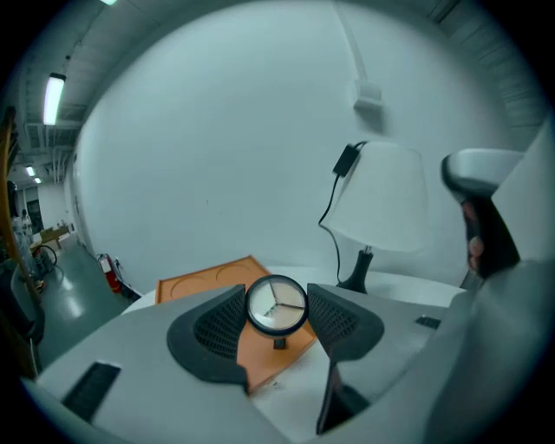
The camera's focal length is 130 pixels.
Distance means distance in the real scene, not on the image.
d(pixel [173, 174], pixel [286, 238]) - 492 millimetres.
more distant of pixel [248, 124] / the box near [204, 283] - Pixel [248, 124].
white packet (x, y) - Not found.
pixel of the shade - [381, 204]
